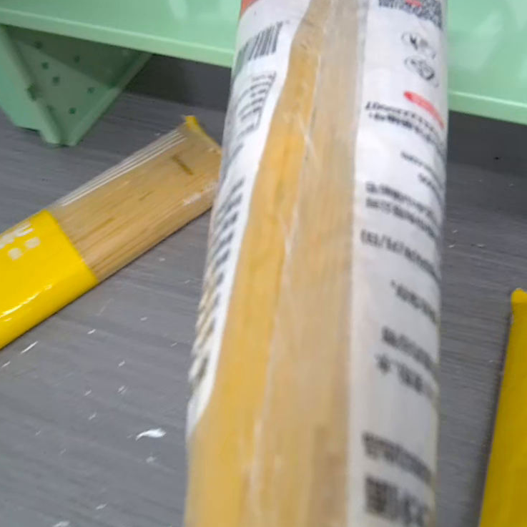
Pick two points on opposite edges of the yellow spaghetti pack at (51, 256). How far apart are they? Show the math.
True size ≈ 6.7 cm
Edge pixels: (27, 219), (78, 296)
Apparent size = sqrt((78 - 27)^2 + (296 - 219)^2) = 92 px
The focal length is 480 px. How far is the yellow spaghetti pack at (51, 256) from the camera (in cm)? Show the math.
Depth = focal length * true size / apparent size = 480 * 6.7 / 92 = 35.0 cm
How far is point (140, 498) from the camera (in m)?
0.275
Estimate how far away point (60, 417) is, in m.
0.304
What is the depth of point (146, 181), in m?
0.372
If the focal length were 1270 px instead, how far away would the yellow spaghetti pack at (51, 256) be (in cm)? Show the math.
Depth = focal length * true size / apparent size = 1270 * 6.7 / 92 = 92.5 cm
